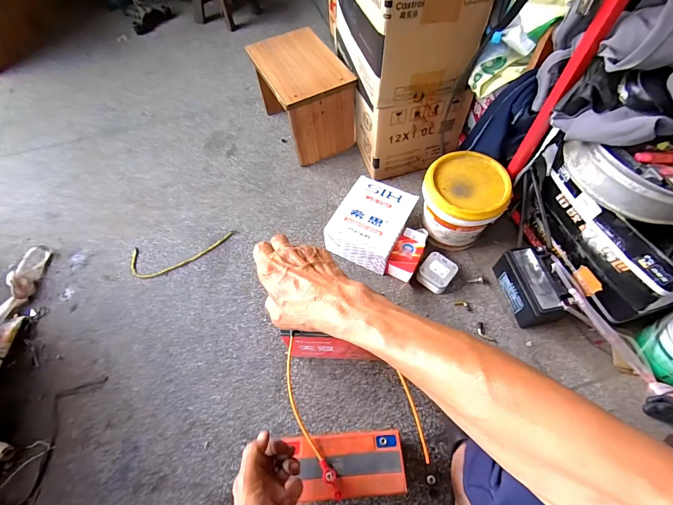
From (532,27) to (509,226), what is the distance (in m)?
0.42

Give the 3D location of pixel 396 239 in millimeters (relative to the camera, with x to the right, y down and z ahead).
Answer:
(134, -28, 721)

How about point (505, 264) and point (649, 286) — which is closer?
point (649, 286)

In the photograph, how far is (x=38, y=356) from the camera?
2.287 feet

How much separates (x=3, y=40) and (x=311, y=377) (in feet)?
5.72

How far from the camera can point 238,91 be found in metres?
1.13

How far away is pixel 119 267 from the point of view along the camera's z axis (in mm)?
812

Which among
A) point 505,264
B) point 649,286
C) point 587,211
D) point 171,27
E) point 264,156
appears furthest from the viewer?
point 171,27

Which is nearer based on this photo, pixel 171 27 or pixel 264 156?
pixel 264 156

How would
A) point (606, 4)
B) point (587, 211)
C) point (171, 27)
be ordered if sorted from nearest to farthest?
1. point (606, 4)
2. point (587, 211)
3. point (171, 27)

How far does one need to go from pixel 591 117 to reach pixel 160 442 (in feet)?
3.06

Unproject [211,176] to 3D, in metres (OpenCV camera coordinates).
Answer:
(-0.367, -0.224, 0.950)

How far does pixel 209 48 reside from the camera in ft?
4.12

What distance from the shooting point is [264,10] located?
137.2 centimetres

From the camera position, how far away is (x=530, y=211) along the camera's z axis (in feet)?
2.34

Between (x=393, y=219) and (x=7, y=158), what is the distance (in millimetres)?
1205

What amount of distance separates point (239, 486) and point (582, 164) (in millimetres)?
689

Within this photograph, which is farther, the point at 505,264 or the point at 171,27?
the point at 171,27

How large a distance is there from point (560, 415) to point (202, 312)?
28.01 inches

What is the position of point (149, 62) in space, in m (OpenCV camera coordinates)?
(-0.708, -0.722, 1.225)

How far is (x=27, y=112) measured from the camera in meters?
1.10

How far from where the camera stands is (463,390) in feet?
0.67

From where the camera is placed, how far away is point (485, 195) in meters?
0.67
